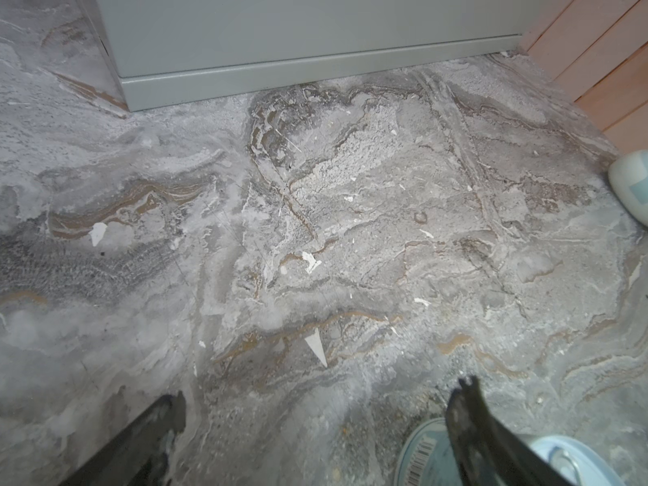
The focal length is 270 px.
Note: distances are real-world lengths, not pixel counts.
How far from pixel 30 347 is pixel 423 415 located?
7.86 inches

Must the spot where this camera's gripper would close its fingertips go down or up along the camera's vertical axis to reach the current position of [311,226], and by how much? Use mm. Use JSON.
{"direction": "up", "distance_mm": 63}

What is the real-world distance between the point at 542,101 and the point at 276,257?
455mm

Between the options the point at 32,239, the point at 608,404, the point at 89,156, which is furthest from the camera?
the point at 608,404

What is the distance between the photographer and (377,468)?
0.140 meters

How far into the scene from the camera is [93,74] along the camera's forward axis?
0.580 ft

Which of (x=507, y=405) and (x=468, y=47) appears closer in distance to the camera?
(x=507, y=405)

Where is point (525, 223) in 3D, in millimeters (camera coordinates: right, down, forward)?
(192, -17, 271)

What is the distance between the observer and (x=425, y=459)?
132 mm

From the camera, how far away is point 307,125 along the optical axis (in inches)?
8.85

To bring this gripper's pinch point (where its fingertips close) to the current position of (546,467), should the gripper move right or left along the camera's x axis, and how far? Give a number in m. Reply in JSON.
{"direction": "right", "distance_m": 0.057}

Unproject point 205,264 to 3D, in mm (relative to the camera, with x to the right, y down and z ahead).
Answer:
(-68, 12, 152)

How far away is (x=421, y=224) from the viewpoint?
22.3 centimetres

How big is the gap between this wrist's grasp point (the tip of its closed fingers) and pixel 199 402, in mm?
65

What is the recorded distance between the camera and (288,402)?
13.8cm

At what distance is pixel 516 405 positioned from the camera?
185mm

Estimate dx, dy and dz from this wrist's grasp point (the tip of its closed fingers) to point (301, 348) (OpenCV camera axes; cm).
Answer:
(-0.8, 0.2, 5.9)

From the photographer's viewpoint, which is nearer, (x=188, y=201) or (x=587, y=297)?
(x=188, y=201)

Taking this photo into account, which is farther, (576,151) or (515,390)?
(576,151)

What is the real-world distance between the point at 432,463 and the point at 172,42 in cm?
25.0

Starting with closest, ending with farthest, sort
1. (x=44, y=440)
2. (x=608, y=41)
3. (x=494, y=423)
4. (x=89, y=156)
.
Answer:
1. (x=494, y=423)
2. (x=44, y=440)
3. (x=89, y=156)
4. (x=608, y=41)

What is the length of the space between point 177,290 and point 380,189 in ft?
0.530

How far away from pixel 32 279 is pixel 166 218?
64mm

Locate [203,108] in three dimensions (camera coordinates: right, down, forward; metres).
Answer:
(-0.088, -0.091, 0.196)

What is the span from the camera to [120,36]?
5.54 inches

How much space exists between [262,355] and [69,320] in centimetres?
9.1

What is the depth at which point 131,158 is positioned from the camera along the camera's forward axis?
162 mm
